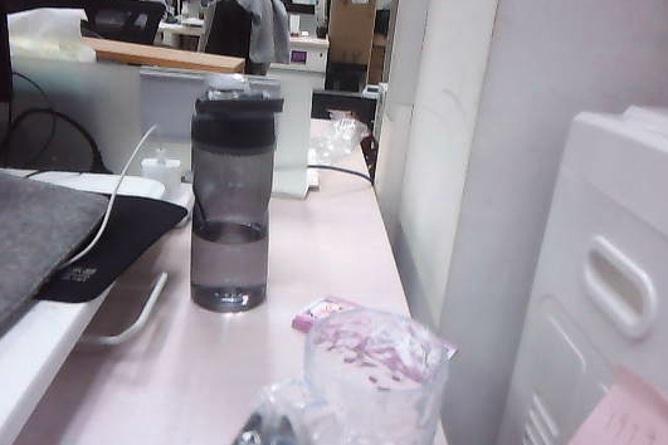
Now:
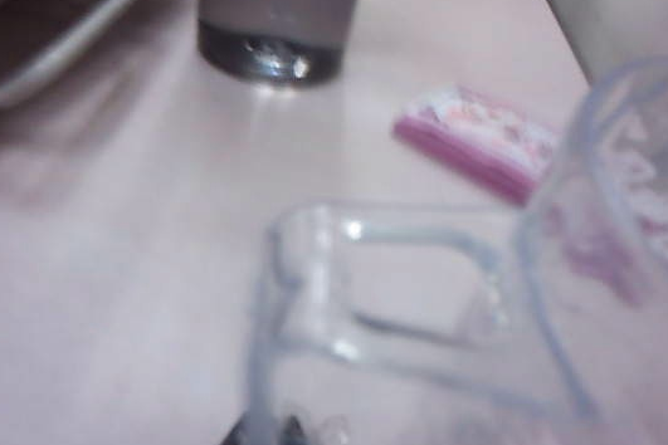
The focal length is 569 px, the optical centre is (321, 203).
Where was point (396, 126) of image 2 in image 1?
[293, 321]
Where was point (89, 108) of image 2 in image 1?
[147, 338]
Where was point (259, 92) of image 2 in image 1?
[225, 316]
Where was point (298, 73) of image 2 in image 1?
[243, 302]
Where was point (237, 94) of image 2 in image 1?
[214, 319]
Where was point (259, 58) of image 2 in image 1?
[223, 299]
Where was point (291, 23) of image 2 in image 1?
[237, 281]
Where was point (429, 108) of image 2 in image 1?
[308, 310]
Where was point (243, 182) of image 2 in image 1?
[223, 359]
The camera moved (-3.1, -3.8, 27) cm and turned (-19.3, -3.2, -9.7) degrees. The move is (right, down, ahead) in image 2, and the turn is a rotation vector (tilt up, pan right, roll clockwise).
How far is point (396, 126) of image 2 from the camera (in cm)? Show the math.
In image 1: (293, 321)
Lens distortion: small
Corrected for the turn = (293, 321) rotated by (19.3, 3.2, 9.7) degrees = (322, 124)
Shift in x = 322 - 396 = -74 px
Pixels from centre = 322 - 321 = 1 px
Depth = (focal length * move right - pixels from centre * move ahead) / shift = (569 * (-3.1) - 1 * 27) / (-74) = (-1763.9 - 27) / (-74) = -1790.9 / (-74) = 24.2 cm
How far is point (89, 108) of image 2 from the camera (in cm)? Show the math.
In image 1: (147, 338)
Lens distortion: small
Corrected for the turn = (147, 338) rotated by (19.3, 3.2, 9.7) degrees = (180, 116)
Shift in x = 180 - 89 = 91 px
Pixels from centre = 180 - 321 = -141 px
Depth = (focal length * move right - pixels from centre * move ahead) / shift = (569 * (-3.1) - (-141) * 27) / 91 = (-1763.9 - (-3807)) / 91 = 2043.1 / 91 = 22.5 cm
